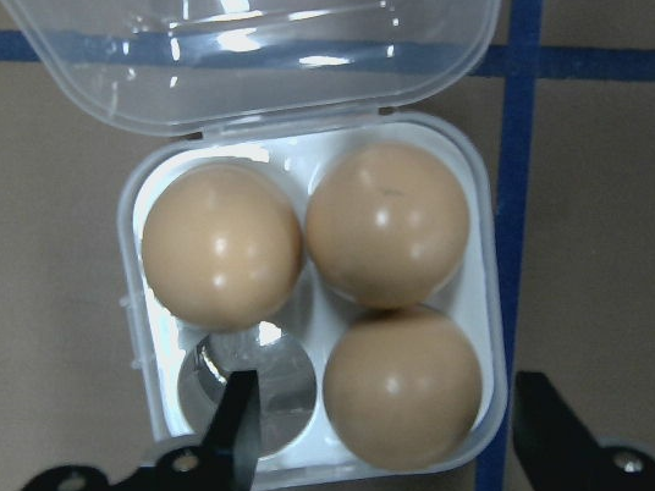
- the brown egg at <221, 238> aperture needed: 39 mm
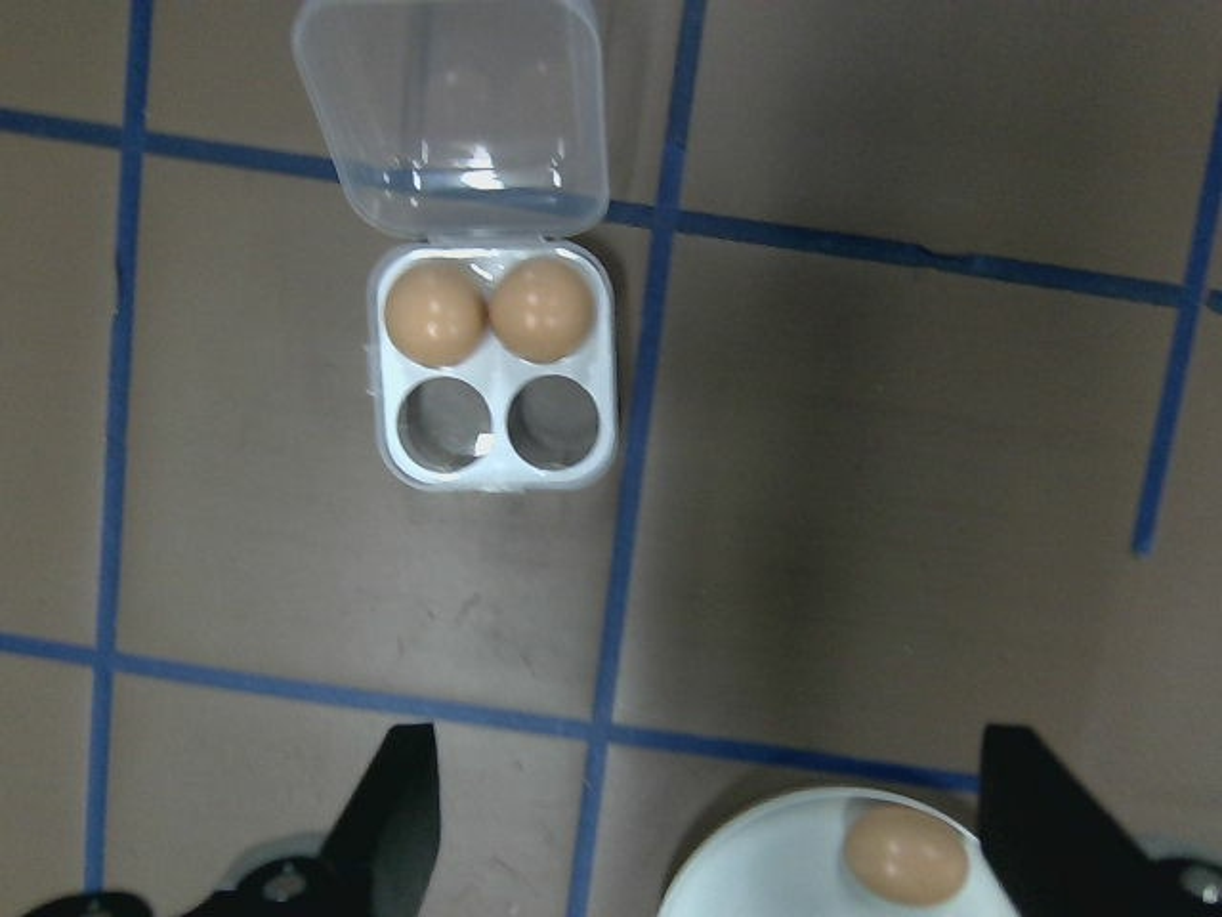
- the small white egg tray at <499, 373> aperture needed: 102 mm
